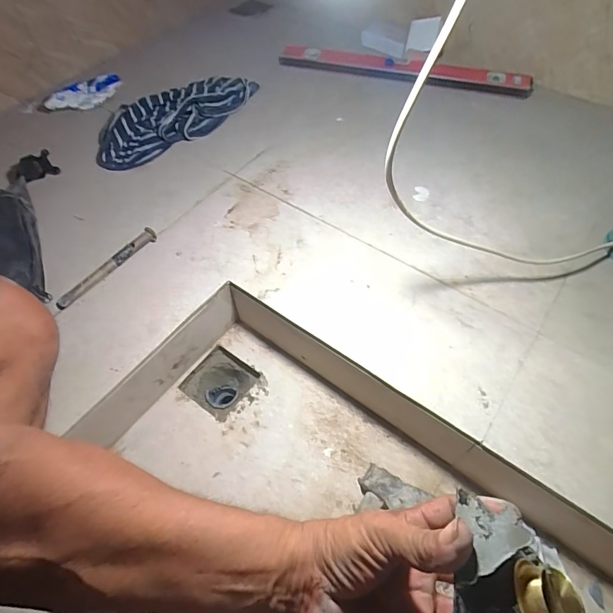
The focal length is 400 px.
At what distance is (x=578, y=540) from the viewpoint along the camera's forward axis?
52.2 cm

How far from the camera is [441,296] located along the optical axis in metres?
0.619

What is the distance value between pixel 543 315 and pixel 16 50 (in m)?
1.223

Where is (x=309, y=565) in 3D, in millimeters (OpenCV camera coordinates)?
(2, 179, 276)

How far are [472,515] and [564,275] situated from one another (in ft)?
1.693

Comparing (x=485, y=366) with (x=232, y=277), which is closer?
(x=485, y=366)

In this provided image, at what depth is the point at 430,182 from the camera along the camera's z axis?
777 millimetres

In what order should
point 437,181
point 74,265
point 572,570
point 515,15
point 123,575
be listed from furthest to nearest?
point 515,15 > point 437,181 > point 74,265 > point 572,570 > point 123,575

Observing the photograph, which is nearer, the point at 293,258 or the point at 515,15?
the point at 293,258

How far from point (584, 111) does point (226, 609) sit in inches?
44.34

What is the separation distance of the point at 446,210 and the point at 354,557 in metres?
0.614

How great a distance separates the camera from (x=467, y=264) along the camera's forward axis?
64.8 centimetres

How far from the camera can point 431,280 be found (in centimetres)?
63.7

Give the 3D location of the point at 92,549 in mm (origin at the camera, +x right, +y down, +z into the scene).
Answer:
(-142, 162, 266)

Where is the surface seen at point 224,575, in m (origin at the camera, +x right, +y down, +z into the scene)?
(-0.056, 0.183, 0.272)

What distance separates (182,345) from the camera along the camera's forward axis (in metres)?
0.640

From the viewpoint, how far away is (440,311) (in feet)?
1.983

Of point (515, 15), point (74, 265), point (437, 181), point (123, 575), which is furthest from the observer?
point (515, 15)

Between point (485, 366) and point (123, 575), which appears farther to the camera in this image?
point (485, 366)

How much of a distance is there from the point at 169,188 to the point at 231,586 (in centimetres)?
69.4

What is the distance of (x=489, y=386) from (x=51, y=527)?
49.7cm

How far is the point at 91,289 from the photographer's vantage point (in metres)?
0.642

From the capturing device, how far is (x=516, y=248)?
691 millimetres
